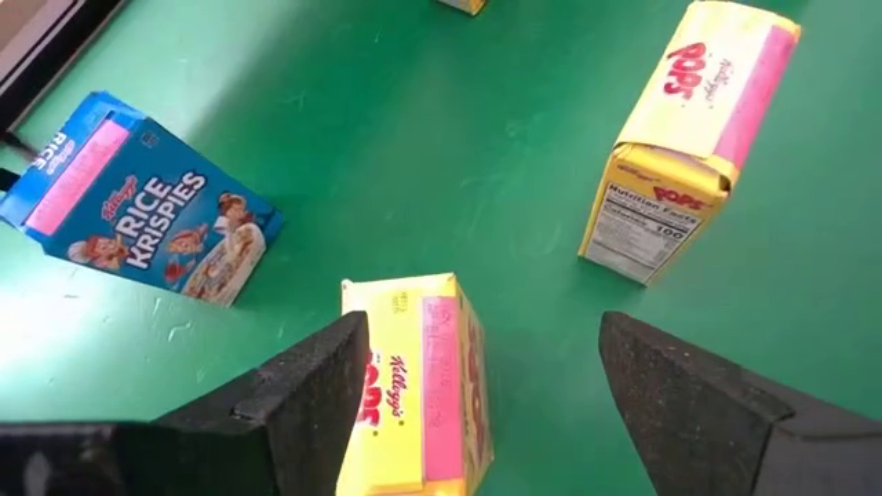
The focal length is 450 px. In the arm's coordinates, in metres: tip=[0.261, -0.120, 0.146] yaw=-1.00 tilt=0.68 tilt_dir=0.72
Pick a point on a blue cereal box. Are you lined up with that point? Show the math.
Blue cereal box: at (130, 207)
Going straight down, the gripper lands at: (497, 371)
Gap right in the image ~ -0.167 m
Gap up in the image ~ 0.069 m
Image right, in the arm's axes = (cos(yaw), sin(yaw)) = (cos(-1.00), sin(-1.00)) = (0.540, -0.841)
Image up, in the arm's axes = (-sin(yaw), cos(yaw)) = (0.841, 0.540)
Move = gap right * image right + gap up * image up = -0.167 * (0.540, -0.841) + 0.069 * (0.841, 0.540) = (-0.032, 0.178) m
Goal = tip + move = (0.261, -0.120) + (-0.032, 0.178) = (0.229, 0.058) m
Distance to move = sqrt((-0.032)**2 + 0.178**2) = 0.181 m
Lined up (within 0.02 m)? 0.181 >= 0.02, so no
